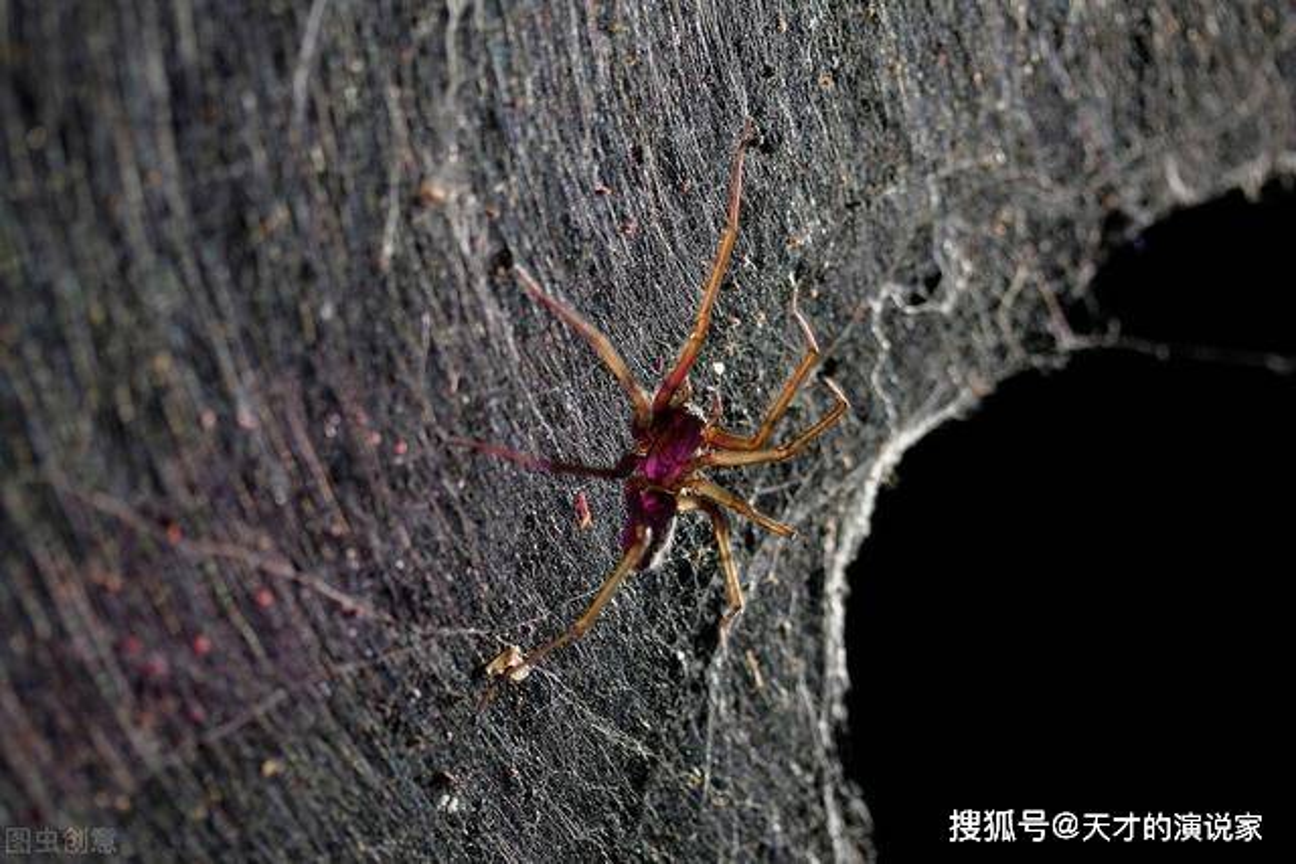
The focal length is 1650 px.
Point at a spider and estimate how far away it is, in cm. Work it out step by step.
Position in the image: (673, 448)
Edge pixels: (519, 678), (754, 128)
Size in the image = √((754 − 519)² + (678 − 128)²) = 598 px
Physical size ≈ 4.0 cm
Distance from the camera = focal length × physical size / size in the image = 1650 × 4.0 / 598 = 11.0 cm
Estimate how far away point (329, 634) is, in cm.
8.8
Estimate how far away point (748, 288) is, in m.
0.118
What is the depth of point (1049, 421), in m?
0.124
